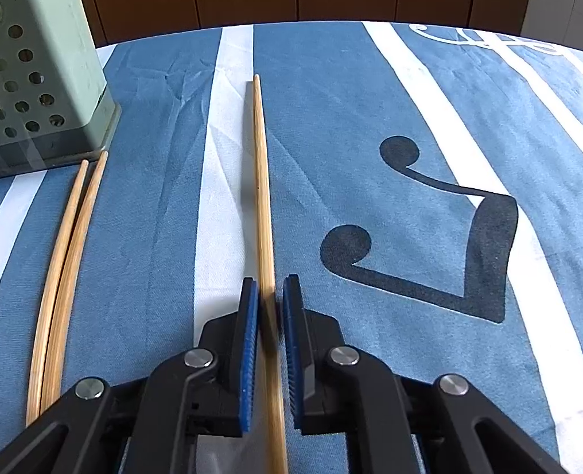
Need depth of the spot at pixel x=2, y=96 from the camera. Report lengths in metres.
0.131 metres
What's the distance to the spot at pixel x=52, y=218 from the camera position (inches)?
6.1 inches
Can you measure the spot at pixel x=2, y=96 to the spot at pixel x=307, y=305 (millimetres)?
188 millimetres
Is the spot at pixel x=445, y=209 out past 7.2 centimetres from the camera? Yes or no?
yes
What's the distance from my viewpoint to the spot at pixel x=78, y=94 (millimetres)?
151 millimetres
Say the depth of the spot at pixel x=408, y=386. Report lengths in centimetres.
7.5 centimetres
